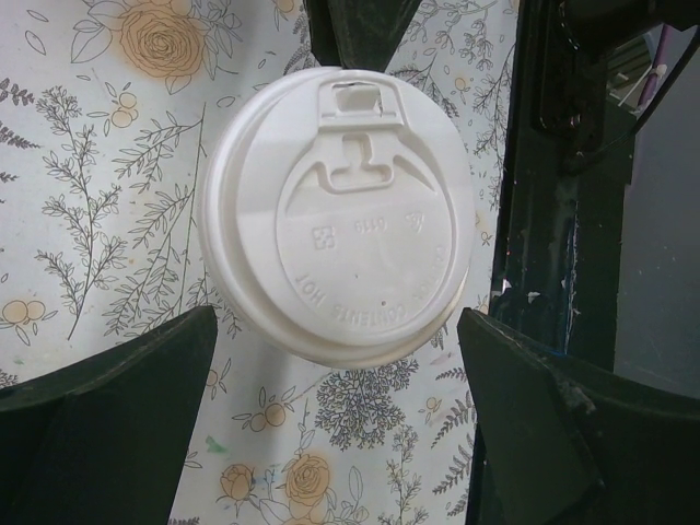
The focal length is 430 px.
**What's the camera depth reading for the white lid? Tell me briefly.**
Roughly 119 mm from the viewpoint.

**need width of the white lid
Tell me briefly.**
Roughly 83 mm.

